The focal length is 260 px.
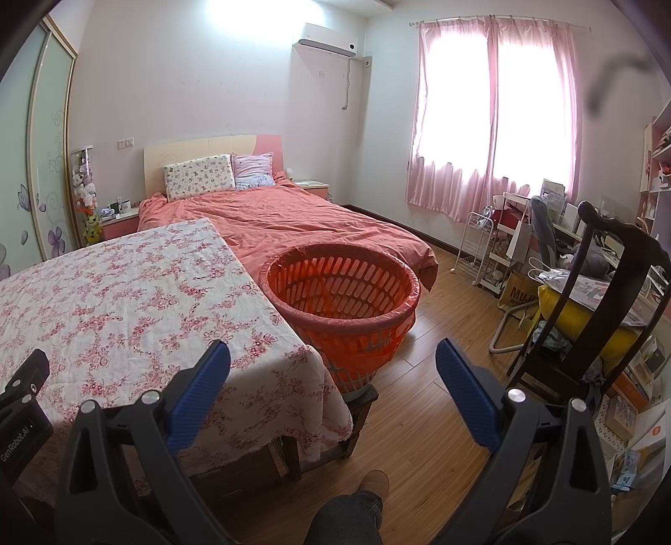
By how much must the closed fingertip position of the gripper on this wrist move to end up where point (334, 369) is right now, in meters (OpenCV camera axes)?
(0.000, 0.113, 0.255)

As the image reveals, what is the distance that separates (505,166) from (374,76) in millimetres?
2095

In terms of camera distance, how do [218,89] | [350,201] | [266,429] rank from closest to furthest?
[266,429] < [218,89] < [350,201]

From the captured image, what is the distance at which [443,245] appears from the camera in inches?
101.36

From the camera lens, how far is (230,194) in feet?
6.87

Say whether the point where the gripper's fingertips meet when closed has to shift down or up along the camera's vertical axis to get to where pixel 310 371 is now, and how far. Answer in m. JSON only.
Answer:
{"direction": "down", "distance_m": 0.075}

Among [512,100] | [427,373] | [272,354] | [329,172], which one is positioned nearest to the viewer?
[272,354]

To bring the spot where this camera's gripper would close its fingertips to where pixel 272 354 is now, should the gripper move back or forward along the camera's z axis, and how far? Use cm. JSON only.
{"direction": "forward", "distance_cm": 13.4}

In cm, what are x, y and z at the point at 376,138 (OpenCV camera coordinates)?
(53.7, -172.0, 292.8)

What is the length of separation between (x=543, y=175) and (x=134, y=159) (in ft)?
12.11

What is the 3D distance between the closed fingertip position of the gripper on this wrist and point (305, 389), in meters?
0.19

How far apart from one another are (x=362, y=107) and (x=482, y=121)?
5.671 ft

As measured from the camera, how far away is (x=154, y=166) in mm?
1843

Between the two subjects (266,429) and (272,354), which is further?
(266,429)

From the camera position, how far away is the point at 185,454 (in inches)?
8.56

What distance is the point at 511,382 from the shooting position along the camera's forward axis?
2.490 ft

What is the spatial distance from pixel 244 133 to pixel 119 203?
1.49 metres

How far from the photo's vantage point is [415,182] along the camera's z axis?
2.63 metres

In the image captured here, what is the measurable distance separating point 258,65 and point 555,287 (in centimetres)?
313.0

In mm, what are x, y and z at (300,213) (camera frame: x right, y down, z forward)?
(-222, -407, 1686)

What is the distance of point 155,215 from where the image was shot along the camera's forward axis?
154.0 cm

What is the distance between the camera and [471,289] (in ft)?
6.17

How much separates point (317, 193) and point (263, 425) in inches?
107.50

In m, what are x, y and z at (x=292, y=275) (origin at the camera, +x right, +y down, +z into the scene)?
(-0.087, 0.003, 0.544)

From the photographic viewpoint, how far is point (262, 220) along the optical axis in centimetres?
152.0

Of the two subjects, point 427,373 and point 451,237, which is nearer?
point 427,373

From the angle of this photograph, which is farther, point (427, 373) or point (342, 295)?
point (427, 373)
